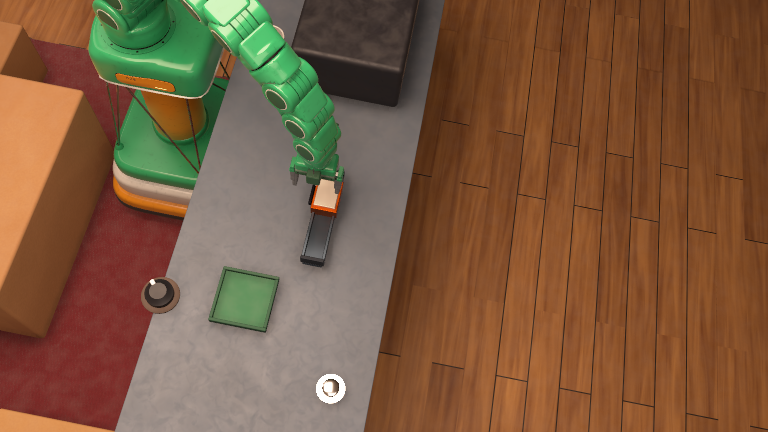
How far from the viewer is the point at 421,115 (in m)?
2.044

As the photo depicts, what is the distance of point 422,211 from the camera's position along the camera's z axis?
8.926ft

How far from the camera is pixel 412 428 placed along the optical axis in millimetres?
2398

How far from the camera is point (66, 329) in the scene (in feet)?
7.967

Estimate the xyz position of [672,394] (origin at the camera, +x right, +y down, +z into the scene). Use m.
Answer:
(0.990, 0.612, 2.513)

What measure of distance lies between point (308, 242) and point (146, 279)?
0.929 metres

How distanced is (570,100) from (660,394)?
1.192 meters

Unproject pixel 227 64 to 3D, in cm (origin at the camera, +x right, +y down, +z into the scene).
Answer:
(-62.3, -60.3, 291.6)

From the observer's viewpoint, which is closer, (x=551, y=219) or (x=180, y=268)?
(x=180, y=268)

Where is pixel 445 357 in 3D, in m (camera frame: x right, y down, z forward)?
(0.210, 0.483, 2.503)

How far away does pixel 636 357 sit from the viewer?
2557mm

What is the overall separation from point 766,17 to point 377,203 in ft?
7.598

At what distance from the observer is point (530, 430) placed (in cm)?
242.6

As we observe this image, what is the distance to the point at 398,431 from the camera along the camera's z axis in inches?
94.13

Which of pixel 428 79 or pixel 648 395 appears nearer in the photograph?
pixel 428 79

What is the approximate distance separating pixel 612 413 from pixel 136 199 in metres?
1.767

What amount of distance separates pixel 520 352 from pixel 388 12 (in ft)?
4.114

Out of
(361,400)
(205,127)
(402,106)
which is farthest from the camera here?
(205,127)

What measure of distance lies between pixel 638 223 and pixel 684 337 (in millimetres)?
450

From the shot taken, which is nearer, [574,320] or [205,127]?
[205,127]

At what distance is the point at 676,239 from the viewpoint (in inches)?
108.53

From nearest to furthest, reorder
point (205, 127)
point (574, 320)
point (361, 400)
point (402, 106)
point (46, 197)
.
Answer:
point (361, 400)
point (402, 106)
point (46, 197)
point (205, 127)
point (574, 320)

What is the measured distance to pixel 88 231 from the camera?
8.442 feet
